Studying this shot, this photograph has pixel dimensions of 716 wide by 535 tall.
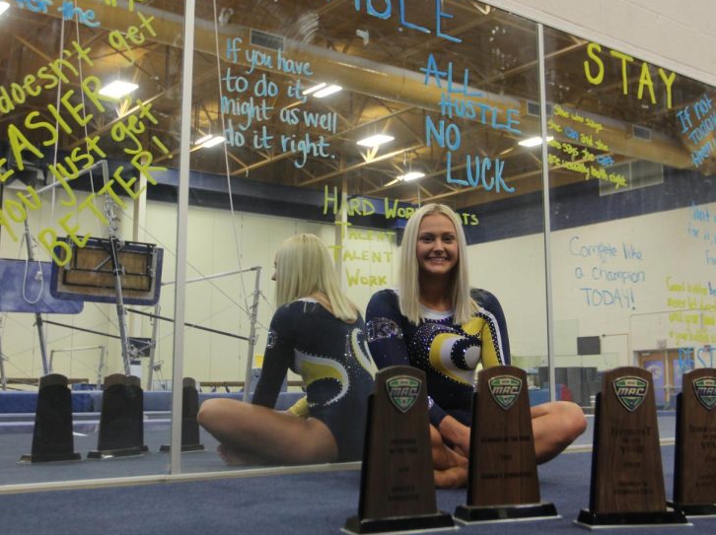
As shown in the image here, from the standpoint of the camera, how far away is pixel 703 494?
78.3 inches

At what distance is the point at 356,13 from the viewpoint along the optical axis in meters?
3.32

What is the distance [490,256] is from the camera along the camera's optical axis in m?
3.60

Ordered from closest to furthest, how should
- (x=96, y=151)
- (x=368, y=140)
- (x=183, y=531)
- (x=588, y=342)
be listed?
(x=183, y=531)
(x=96, y=151)
(x=368, y=140)
(x=588, y=342)

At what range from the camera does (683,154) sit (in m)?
4.67

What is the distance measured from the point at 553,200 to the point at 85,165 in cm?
232

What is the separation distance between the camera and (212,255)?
108 inches

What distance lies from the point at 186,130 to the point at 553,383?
2.14 m

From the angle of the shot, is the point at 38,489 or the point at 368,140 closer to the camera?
the point at 38,489

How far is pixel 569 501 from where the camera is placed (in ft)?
7.22

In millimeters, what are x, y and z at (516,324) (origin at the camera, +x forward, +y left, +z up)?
(3688, -728, -262)

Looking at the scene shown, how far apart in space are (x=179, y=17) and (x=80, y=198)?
0.77 meters

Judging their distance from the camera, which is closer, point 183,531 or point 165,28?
point 183,531

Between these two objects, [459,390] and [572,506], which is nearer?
[572,506]

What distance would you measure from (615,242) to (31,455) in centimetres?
310

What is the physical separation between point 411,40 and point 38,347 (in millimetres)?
2032

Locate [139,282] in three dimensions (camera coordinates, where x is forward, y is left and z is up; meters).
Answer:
(2.61, 0.72, -0.05)

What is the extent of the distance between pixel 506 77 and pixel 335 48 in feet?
3.33

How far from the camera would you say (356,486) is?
7.92 ft

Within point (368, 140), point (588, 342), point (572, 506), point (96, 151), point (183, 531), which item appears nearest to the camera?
point (183, 531)

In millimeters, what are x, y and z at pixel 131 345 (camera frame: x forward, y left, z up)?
(2577, 740, -254)

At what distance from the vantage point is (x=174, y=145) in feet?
8.73

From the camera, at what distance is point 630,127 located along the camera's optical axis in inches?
175
